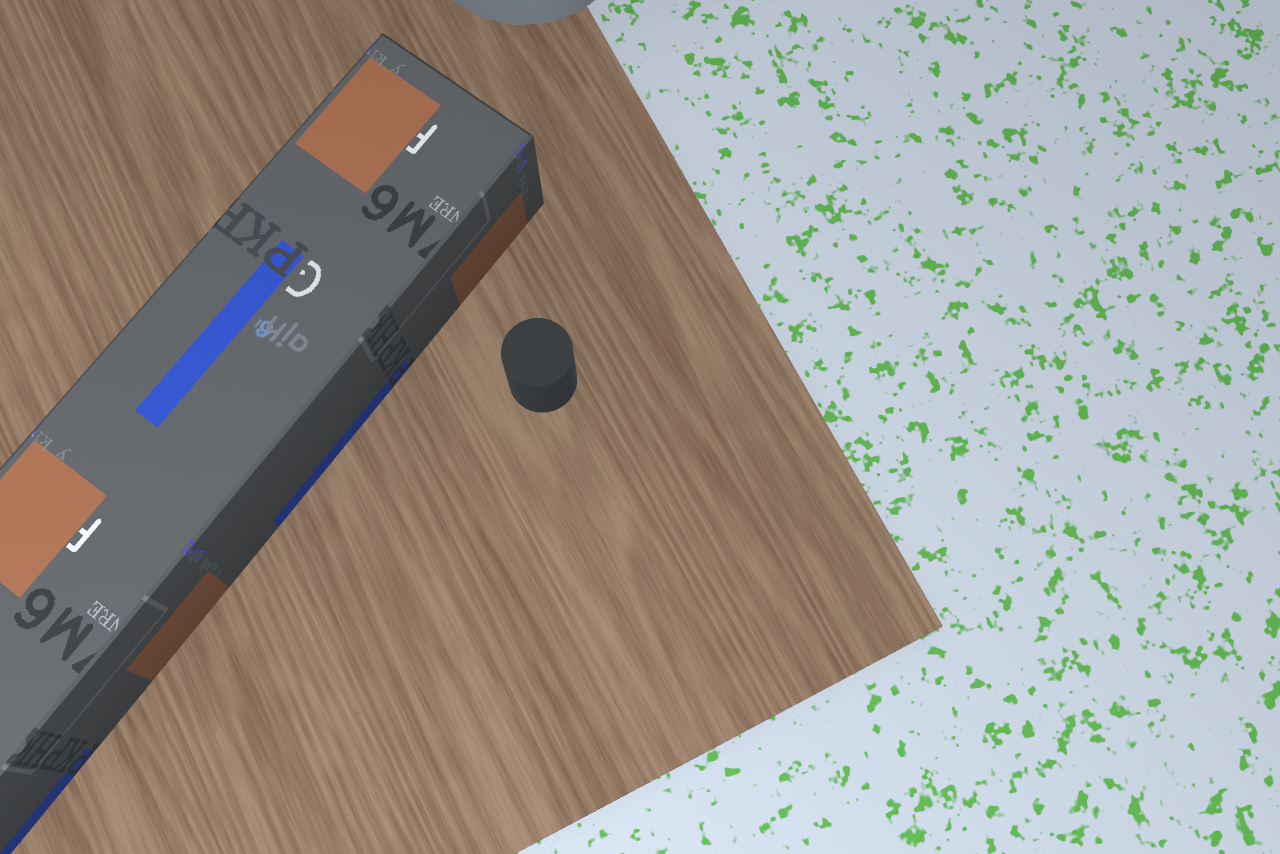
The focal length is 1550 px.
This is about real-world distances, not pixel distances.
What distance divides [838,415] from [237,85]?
0.175 meters

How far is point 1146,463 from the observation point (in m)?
0.373

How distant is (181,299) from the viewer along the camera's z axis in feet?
1.122

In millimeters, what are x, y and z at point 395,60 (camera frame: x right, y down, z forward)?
(-56, -84, 358)

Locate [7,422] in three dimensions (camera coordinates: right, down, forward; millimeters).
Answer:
(-153, -1, 375)

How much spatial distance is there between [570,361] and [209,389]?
80mm

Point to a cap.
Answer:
[539,364]

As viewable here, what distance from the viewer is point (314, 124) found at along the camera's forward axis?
0.354 meters

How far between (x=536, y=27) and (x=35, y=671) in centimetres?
20.1

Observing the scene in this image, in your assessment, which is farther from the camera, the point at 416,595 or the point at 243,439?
the point at 416,595

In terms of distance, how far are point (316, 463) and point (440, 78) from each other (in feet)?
0.307

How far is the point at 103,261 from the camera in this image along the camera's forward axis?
1.268 feet

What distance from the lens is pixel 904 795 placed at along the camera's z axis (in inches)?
13.87

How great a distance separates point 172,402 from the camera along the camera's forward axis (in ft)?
1.101

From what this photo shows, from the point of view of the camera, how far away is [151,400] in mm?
336

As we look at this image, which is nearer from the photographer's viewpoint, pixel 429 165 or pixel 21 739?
pixel 21 739

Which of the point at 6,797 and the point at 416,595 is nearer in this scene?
the point at 6,797

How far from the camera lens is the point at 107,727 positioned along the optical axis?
1.151 feet
